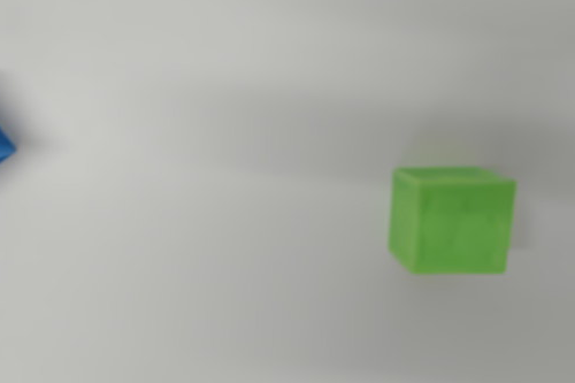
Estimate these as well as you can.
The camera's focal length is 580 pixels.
If the photo were rotated 360 degrees, which side would the green cube at (452,212) end up on, left or right? Right
Which image direction, left or right, takes a centred tool toward the green cube at (452,212)? Right
